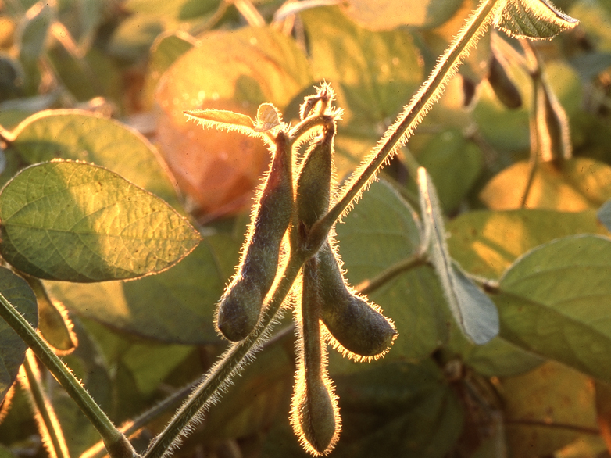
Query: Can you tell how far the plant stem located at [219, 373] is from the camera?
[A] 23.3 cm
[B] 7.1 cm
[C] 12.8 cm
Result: [A] 23.3 cm
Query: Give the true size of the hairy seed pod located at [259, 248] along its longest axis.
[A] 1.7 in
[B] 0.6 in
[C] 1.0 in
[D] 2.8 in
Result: [A] 1.7 in
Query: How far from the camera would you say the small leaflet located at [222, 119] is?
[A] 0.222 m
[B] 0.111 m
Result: [A] 0.222 m
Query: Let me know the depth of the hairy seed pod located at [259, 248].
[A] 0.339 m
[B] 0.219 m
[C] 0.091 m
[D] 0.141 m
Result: [B] 0.219 m
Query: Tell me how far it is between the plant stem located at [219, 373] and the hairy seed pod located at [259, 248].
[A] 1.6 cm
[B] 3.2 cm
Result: [B] 3.2 cm
